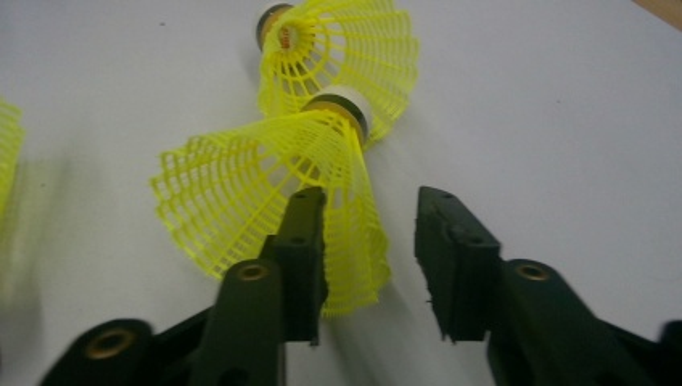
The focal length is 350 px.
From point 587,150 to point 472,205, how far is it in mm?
73

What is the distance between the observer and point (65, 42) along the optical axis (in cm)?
17.0

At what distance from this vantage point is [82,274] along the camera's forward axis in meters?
0.114

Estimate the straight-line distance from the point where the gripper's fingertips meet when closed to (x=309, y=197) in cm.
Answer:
3.0

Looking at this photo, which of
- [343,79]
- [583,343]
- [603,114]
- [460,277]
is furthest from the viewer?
[603,114]

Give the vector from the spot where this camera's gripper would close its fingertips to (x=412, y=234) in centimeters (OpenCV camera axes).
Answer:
(1.9, 0.9, 2.1)

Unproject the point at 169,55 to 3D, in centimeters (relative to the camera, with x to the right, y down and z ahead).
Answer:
(-8.4, -6.8, 17.2)

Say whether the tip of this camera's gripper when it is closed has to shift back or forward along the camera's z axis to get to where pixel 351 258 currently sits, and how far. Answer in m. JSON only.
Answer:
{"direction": "back", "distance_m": 0.022}

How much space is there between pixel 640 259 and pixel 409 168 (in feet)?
0.319

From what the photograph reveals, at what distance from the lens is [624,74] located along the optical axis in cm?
20.0

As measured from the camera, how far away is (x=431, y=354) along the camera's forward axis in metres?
0.111

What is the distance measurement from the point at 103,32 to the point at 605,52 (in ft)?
0.927

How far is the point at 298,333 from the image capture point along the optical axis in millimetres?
70

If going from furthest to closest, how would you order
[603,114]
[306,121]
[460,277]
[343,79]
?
1. [603,114]
2. [343,79]
3. [306,121]
4. [460,277]

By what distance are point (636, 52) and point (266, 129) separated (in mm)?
243

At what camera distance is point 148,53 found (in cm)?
17.1

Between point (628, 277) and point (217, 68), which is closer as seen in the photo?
point (628, 277)

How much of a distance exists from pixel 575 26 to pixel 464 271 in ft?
0.760

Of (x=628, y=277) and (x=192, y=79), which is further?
(x=192, y=79)

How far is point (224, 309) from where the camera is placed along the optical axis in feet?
0.185

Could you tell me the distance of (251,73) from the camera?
0.170m

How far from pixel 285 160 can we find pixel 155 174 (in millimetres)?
56

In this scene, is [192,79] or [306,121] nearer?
[306,121]

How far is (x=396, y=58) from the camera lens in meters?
0.142

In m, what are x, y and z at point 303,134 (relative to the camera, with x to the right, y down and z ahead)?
(-0.011, -0.017, 0.100)

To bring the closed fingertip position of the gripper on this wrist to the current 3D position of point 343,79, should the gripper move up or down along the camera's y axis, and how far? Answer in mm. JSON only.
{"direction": "up", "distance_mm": 57}

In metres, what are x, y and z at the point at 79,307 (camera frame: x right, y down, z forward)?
(-0.081, 0.036, 0.108)
